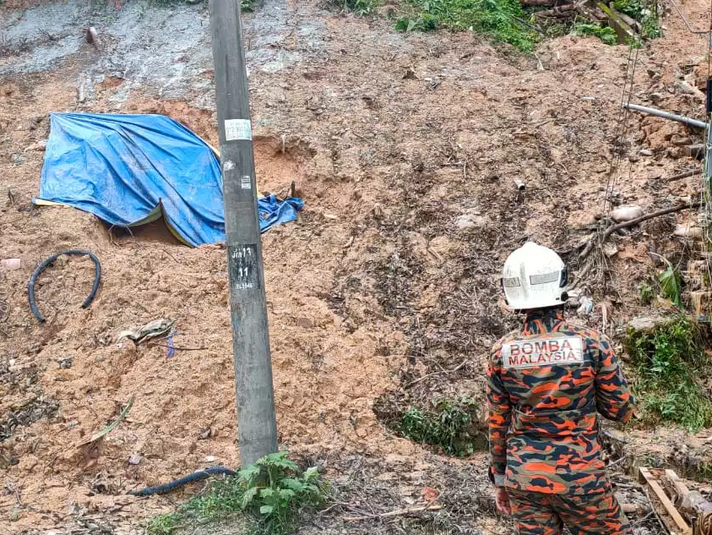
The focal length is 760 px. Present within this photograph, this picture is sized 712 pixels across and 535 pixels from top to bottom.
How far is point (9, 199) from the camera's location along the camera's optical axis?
8.87m

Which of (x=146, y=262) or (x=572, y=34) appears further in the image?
(x=572, y=34)

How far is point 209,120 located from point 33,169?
8.22 ft

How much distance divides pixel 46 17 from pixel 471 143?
7706mm

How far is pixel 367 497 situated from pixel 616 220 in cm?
462

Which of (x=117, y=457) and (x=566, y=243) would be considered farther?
(x=566, y=243)

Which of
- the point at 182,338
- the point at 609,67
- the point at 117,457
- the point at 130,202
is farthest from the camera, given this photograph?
the point at 609,67

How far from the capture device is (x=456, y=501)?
5.37 meters

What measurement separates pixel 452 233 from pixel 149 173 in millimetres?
3813

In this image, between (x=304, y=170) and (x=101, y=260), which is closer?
(x=101, y=260)

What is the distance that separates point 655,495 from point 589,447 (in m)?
1.97

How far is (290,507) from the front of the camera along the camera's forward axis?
194 inches

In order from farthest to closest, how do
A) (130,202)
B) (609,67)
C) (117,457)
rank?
(609,67)
(130,202)
(117,457)

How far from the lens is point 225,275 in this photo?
8.34 meters

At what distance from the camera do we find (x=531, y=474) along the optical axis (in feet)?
11.2

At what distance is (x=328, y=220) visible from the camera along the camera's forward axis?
9527mm

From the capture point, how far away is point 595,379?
346 cm

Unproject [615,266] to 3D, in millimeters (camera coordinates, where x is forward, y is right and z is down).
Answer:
(8031, 2729, -13)

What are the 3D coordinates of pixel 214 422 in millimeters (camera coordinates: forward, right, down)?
(6564, -1231, 1335)

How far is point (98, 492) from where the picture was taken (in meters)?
5.74

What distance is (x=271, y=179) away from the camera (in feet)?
34.1

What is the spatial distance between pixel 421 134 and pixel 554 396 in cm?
742

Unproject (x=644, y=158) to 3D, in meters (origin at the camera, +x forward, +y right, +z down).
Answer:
(9.27, 3.52, -1.33)
